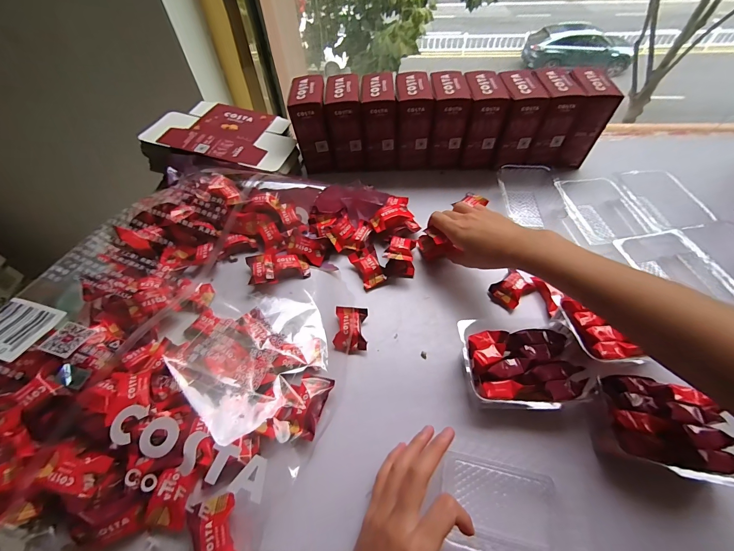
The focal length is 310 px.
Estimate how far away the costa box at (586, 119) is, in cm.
52.9
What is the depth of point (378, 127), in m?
0.51
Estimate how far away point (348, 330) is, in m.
0.36
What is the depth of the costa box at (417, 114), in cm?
53.6
